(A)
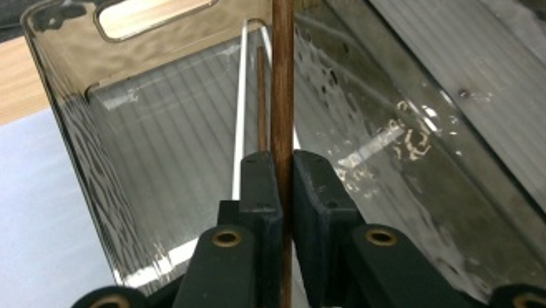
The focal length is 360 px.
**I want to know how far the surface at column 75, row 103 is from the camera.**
20.9 cm from the camera.

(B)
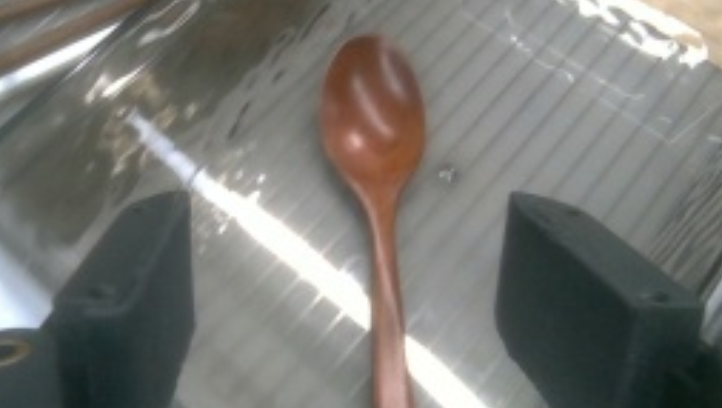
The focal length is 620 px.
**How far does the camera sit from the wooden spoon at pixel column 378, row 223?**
Maybe 22.6 cm.

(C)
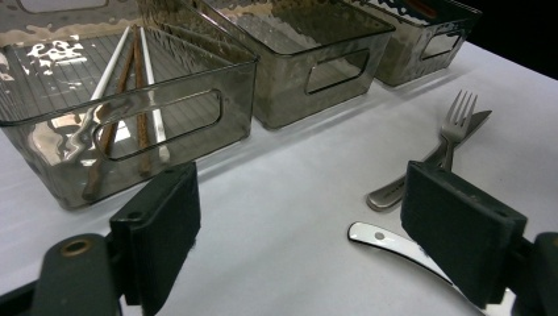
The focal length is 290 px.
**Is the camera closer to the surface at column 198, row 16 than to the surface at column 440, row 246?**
no

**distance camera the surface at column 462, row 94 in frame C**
It's about 37.1 cm away.

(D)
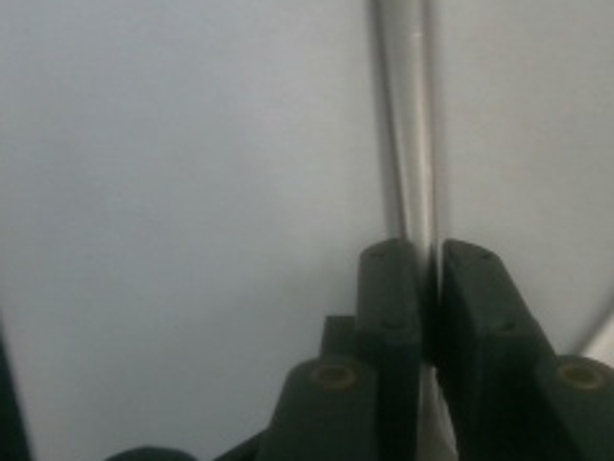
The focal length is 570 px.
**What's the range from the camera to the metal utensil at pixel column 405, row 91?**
I'd say 11.5 cm.

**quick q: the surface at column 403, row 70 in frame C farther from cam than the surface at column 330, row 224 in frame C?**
yes

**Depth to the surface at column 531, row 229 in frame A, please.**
That's 15.8 cm.

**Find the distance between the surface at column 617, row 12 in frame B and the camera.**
About 29.0 cm.

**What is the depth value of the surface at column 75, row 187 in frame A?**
It's about 22.6 cm away.

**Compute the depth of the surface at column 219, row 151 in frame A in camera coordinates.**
About 24.0 cm from the camera.

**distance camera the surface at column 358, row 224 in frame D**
It's about 11.5 cm away.

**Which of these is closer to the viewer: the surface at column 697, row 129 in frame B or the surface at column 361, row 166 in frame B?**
It's the surface at column 361, row 166 in frame B.

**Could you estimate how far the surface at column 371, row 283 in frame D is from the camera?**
8.3 cm.

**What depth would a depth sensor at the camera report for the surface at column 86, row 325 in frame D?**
About 11.8 cm from the camera.

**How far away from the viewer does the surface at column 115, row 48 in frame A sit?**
Its depth is about 24.2 cm.

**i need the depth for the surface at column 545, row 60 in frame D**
The surface at column 545, row 60 in frame D sits about 11.3 cm away.

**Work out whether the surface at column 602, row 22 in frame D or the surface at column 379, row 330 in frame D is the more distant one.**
The more distant is the surface at column 602, row 22 in frame D.

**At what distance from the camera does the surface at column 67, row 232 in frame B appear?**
Maybe 22.7 cm.

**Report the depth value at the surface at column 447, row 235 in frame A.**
20.2 cm or so.

